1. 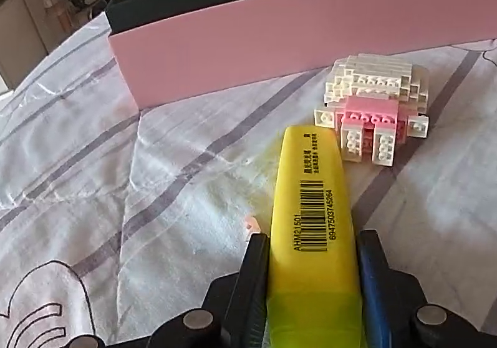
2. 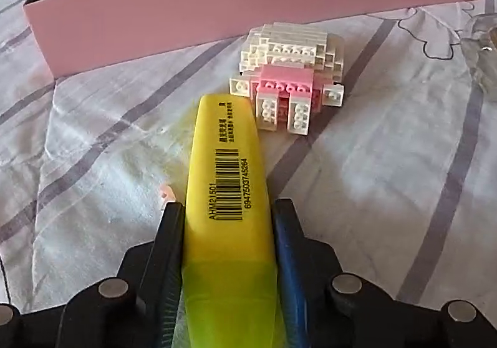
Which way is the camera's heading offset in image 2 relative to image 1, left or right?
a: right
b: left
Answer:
a
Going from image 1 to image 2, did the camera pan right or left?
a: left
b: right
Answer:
b
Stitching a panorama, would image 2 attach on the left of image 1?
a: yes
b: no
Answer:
b
